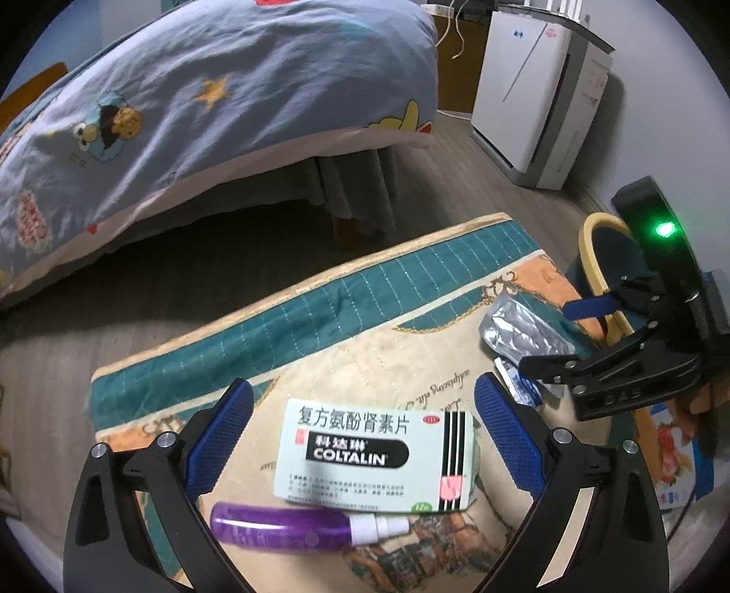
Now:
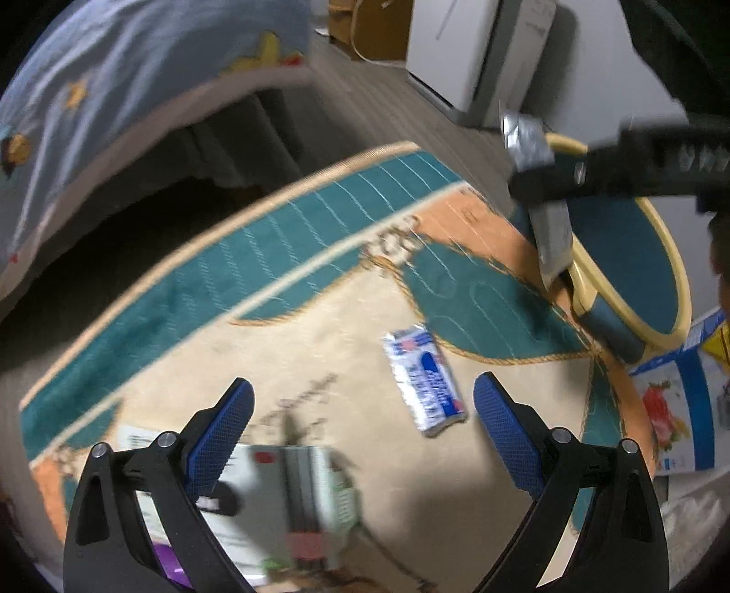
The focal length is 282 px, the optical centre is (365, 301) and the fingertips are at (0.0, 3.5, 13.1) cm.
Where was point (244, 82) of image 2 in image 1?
[385, 137]
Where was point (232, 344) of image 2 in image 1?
[395, 344]
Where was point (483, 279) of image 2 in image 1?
[554, 320]
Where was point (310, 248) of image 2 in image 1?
[448, 284]
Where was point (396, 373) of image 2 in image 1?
[505, 379]
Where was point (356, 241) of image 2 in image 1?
[479, 284]
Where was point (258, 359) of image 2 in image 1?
[415, 356]
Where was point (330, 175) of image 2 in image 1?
[453, 230]
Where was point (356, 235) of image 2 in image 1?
[478, 280]
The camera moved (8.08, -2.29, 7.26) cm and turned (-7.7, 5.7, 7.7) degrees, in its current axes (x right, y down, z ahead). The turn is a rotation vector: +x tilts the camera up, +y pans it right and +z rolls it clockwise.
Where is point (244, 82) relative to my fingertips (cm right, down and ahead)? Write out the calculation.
Match in image 1: (385, 137)
Lens distortion: too large to triangulate
Depth ≈ 18.0 cm
Right of the camera ≈ -11.0 cm
Down from the camera ≈ -19.9 cm
From the fingertips = (right, down, depth) − fingertips = (-11.0, -19.9, 18.0) − (0.0, 3.5, 13.1) = (-11.0, -23.4, 4.9) cm
If I closed now, would that point be between the fingertips? no
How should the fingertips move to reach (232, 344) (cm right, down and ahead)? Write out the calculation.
Match in image 1: (395, 344)
Lens distortion: too large to triangulate
Depth ≈ 14.8 cm
Right of the camera ≈ -7.6 cm
Down from the camera ≈ 2.5 cm
From the fingertips = (right, down, depth) − fingertips = (-7.6, 2.5, 14.8) − (0.0, 3.5, 13.1) = (-7.6, -1.0, 1.7) cm
If I closed now, would that point be between the fingertips? no
